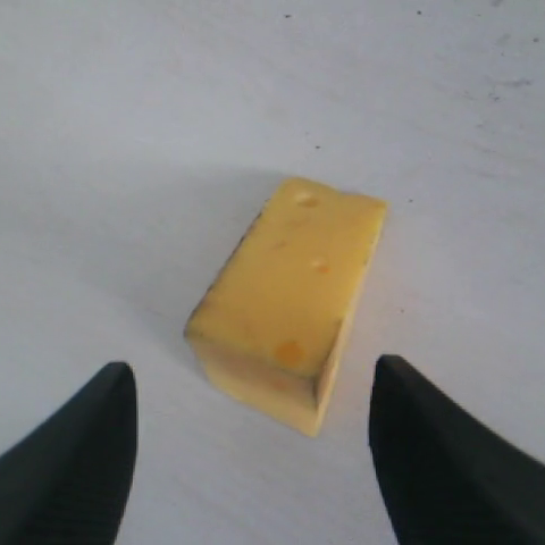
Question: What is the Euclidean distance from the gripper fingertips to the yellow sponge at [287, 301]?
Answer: 2.4 cm

